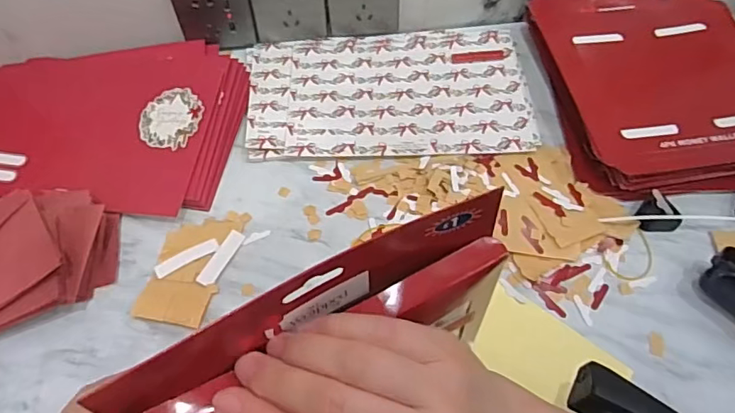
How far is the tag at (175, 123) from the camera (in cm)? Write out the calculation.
Edges: (139, 117), (203, 117)
Real size ≈ 6.6 cm
Size in pixels = 203 - 139 = 64 px
Focal length ≈ 530 px
Distance from the camera = focal length · real size / size in pixels = 530 · 6.6 / 64 = 54.7 cm
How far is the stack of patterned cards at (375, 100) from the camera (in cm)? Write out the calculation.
Edges: (248, 104), (530, 96)
Real size ≈ 31.7 cm
Size in pixels = √((530 - 248)² + (104 - 96)²) = 282 px
Distance from the camera = focal length · real size / size in pixels = 530 · 31.7 / 282 = 59.6 cm
